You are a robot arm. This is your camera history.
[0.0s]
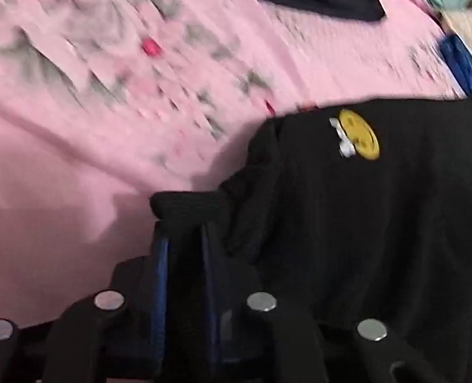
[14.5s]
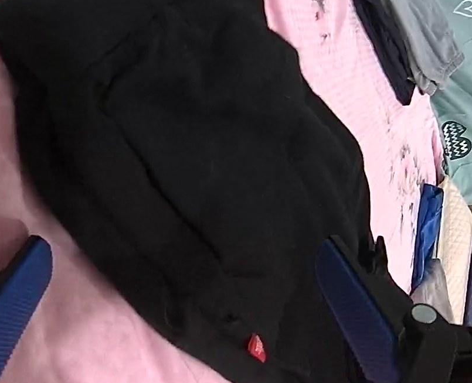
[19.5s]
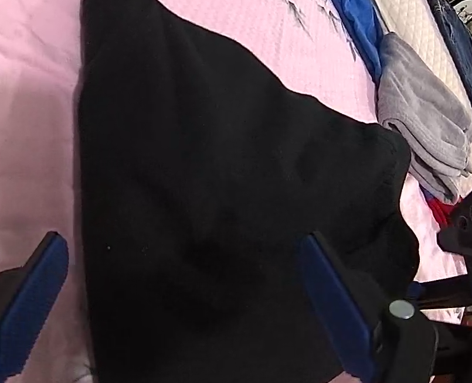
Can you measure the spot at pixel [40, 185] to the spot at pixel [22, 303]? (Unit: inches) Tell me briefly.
Approximately 3 in.
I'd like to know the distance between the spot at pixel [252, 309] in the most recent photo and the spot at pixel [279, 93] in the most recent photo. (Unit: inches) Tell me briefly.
Approximately 5 in.
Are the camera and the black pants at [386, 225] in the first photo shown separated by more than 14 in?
no
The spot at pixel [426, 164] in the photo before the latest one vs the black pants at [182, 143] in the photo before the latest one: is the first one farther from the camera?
yes
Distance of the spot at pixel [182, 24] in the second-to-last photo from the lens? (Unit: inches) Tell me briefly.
Roughly 5 in.
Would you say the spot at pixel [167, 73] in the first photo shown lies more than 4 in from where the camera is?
yes
